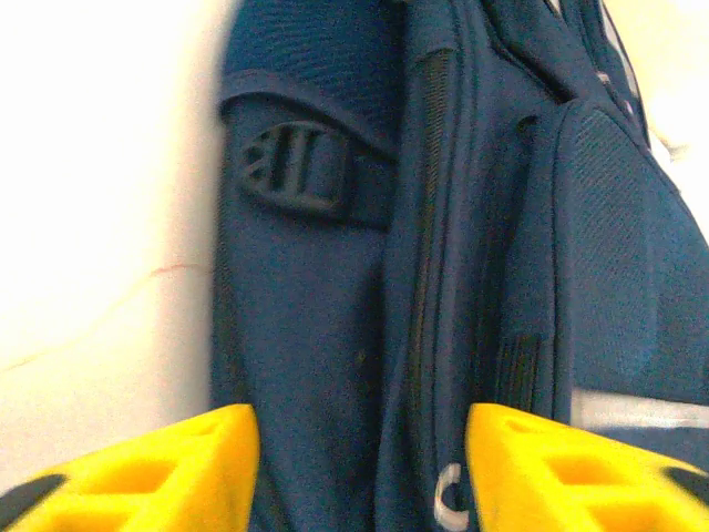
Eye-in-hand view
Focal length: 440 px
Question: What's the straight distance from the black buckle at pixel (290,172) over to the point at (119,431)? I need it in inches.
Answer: 4.3 in

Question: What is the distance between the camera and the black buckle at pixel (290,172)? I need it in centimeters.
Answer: 16.2 cm

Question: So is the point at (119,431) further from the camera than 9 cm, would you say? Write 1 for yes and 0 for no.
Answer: 1

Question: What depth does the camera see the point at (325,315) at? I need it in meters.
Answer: 0.161 m

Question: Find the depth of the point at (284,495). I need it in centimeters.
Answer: 13.8 cm

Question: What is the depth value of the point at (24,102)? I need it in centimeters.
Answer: 14.0 cm

